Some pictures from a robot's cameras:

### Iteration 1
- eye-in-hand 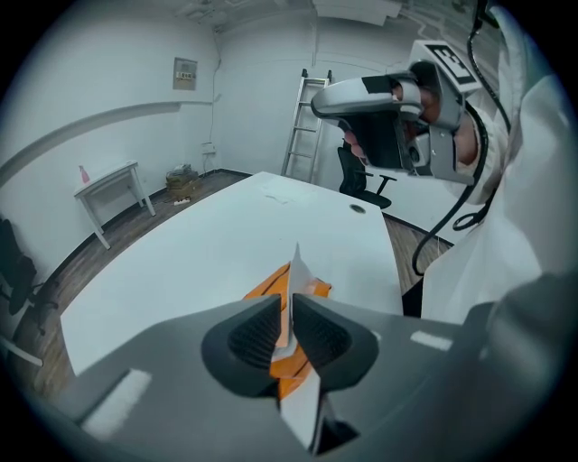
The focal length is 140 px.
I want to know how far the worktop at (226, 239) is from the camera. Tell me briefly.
I'd say 269 millimetres.

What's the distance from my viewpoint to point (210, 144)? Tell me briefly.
Depth: 2004 millimetres.

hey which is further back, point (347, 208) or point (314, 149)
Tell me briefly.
Point (314, 149) is deeper.

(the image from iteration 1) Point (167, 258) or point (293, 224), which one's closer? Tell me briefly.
Going with point (167, 258).

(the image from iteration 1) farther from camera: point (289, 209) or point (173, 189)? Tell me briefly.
Point (173, 189) is the farther one.


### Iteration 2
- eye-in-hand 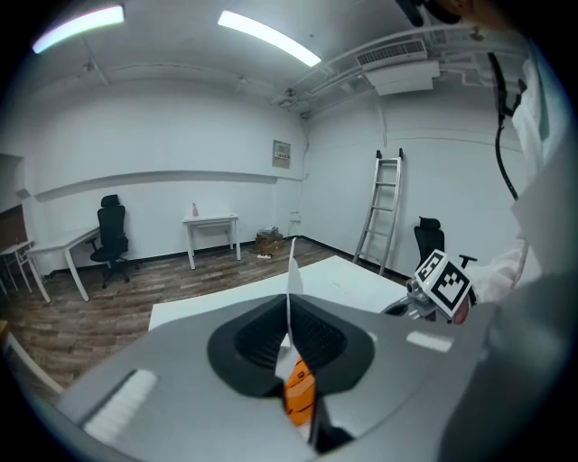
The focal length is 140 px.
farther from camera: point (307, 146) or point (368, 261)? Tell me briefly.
Point (307, 146) sits farther back.

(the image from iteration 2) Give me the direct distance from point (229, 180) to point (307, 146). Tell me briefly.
Looks like 1761 millimetres.


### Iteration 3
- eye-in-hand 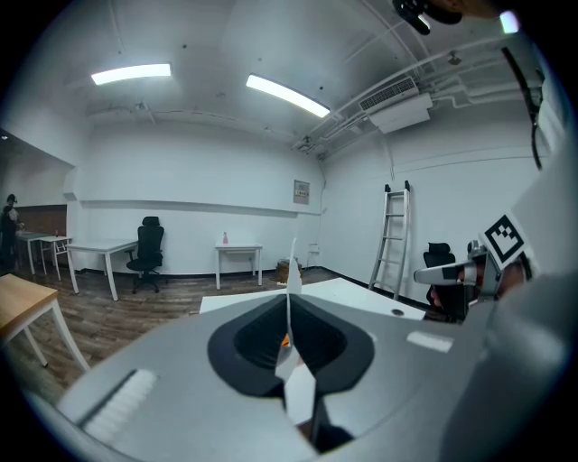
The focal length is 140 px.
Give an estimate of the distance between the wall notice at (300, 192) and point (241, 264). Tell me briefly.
It's about 1907 millimetres.

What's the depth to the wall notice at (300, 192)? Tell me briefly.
Around 2841 millimetres.

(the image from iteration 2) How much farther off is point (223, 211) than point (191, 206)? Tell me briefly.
Around 310 millimetres deeper.

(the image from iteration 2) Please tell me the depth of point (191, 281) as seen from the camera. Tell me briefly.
Approximately 1389 millimetres.

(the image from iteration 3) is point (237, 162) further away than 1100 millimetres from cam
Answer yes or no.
Yes

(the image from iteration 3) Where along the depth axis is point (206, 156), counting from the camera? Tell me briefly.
1959 millimetres from the camera.

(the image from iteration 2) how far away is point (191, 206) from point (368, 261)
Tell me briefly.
About 2883 millimetres apart.

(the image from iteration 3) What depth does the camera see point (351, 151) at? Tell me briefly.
2340 millimetres.

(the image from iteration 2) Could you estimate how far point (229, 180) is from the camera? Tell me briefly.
Maybe 2034 millimetres.

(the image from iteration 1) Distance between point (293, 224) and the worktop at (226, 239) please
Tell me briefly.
About 160 millimetres, straight-line.

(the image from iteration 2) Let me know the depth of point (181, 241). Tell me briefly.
Around 1825 millimetres.

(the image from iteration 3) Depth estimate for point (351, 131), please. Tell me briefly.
About 2196 millimetres.

